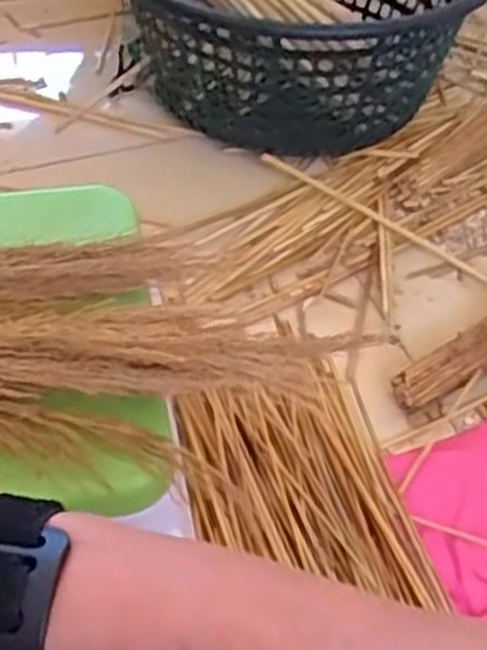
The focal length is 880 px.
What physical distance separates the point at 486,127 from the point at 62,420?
0.87m

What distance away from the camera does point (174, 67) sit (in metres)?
1.15

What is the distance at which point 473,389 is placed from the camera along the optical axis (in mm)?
898

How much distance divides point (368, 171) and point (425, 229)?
0.371 feet

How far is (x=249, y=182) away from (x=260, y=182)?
0.55 inches

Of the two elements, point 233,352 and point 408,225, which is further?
point 408,225

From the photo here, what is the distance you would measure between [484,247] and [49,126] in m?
0.58

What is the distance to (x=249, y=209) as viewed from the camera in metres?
1.06

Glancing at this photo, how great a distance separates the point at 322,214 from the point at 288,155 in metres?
0.10

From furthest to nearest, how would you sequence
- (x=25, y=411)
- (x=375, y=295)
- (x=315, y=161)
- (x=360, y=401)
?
(x=315, y=161)
(x=375, y=295)
(x=360, y=401)
(x=25, y=411)

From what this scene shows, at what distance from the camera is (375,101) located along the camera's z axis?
103.9cm

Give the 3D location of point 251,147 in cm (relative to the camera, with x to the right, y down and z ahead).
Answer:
(1.0, -22.9, 111.5)

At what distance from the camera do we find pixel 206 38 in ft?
3.19

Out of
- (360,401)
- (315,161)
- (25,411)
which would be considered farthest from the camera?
(315,161)

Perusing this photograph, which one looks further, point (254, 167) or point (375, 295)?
point (254, 167)

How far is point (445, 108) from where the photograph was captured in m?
1.21

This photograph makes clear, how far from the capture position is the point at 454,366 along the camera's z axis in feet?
2.90

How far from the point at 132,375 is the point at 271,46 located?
58.4cm

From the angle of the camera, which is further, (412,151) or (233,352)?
(412,151)

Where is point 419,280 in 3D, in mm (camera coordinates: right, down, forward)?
(203, -52, 1015)

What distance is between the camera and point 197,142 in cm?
114.4

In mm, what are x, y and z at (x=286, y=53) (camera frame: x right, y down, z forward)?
(47, -297, 940)

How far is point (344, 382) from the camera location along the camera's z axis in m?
0.90
